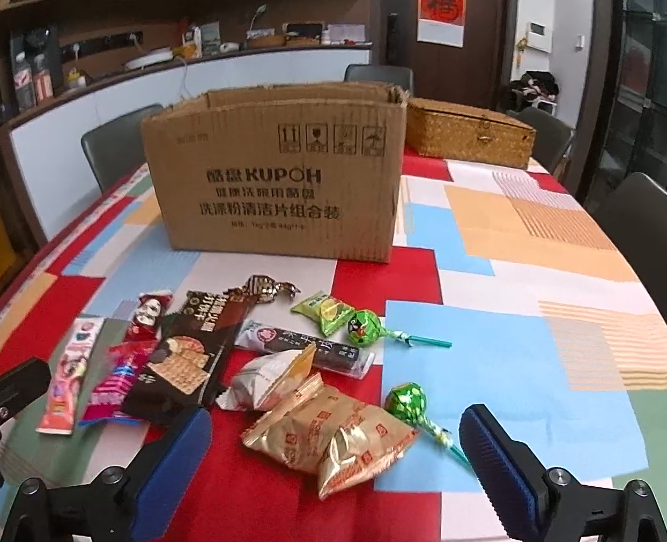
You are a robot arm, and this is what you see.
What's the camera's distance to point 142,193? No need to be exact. 47 centimetres
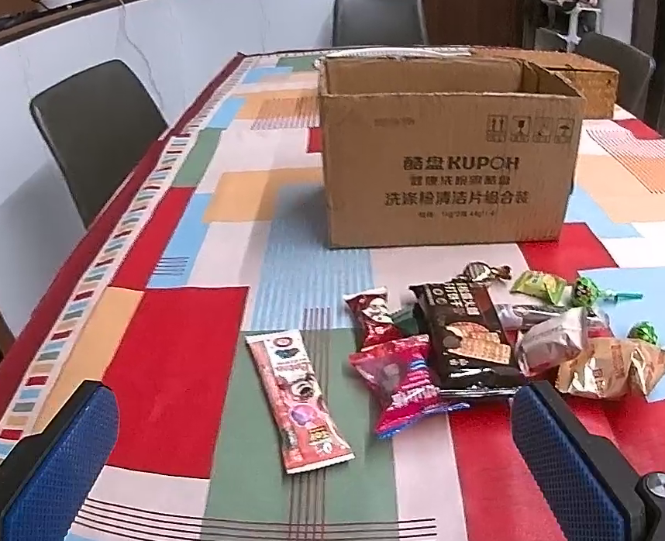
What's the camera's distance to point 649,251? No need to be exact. 41 centimetres
